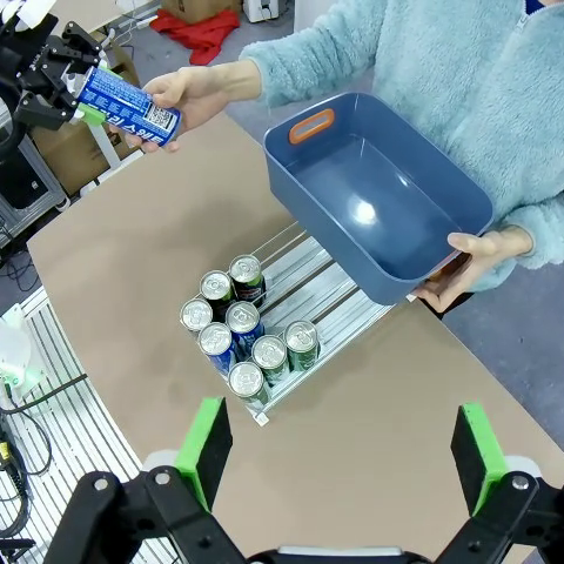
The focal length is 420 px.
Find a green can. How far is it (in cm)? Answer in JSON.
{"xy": [301, 335], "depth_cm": 62.0}
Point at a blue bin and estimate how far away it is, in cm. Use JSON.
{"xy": [371, 188], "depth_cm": 63.8}
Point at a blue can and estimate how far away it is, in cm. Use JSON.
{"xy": [128, 108], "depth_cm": 40.9}
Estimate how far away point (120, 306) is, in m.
0.772
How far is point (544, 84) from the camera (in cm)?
45.7
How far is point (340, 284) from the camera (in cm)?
80.8
